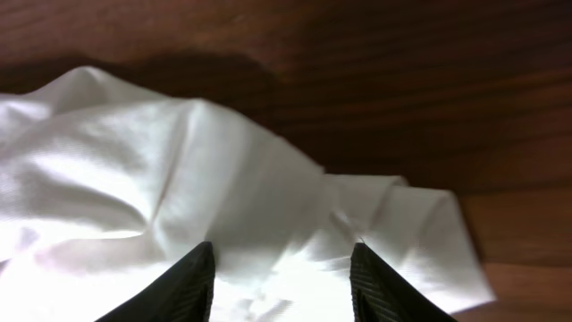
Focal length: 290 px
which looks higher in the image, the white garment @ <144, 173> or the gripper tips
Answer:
The white garment @ <144, 173>
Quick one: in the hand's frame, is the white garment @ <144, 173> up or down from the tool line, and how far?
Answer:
2.2 cm up
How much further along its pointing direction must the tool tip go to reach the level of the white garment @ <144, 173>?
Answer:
Approx. 2.2 cm
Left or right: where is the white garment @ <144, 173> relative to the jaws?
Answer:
Left
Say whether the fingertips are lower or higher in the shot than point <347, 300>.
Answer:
Higher
